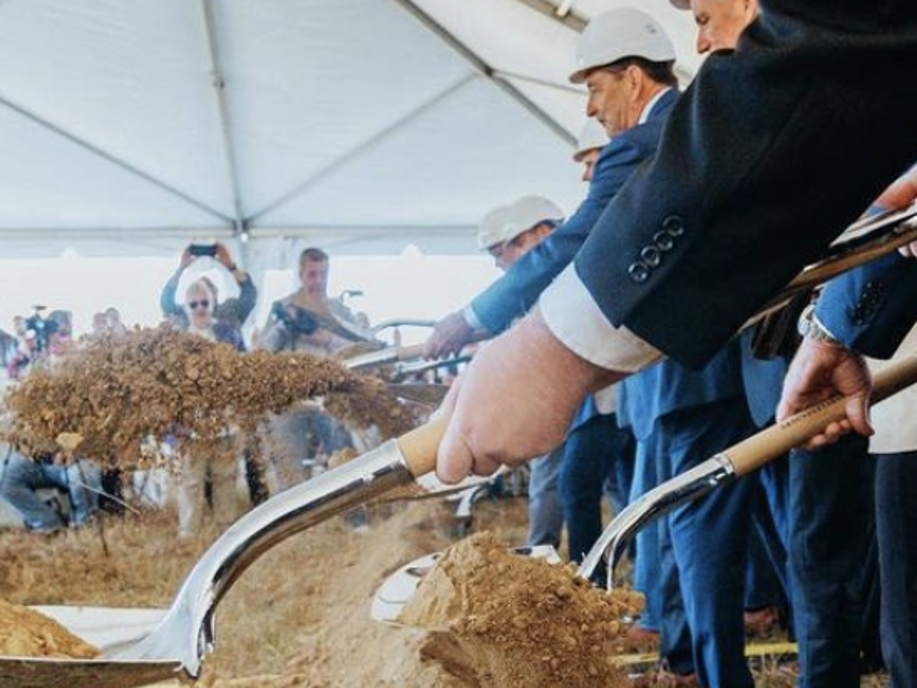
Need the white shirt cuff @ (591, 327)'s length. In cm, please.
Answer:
9.5 centimeters.
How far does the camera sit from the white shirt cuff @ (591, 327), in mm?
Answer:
1139 millimeters.
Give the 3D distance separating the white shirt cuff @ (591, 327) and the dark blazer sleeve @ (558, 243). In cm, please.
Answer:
206.9 centimeters.
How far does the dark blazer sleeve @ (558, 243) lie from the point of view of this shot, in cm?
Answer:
316.1 centimeters.
